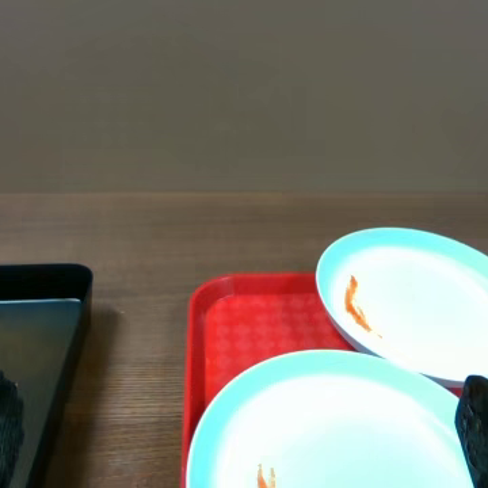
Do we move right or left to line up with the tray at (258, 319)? right
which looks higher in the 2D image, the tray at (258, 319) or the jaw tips The tray at (258, 319).
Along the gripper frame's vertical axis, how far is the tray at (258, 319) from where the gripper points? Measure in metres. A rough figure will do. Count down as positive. 0.15
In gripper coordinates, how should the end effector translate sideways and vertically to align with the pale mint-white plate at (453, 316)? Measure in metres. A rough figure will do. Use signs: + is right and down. (0.19, 0.15)
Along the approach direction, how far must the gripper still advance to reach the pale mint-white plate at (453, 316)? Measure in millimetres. 245
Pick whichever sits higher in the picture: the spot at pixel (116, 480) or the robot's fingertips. The robot's fingertips.
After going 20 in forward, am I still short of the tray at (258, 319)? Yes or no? No.
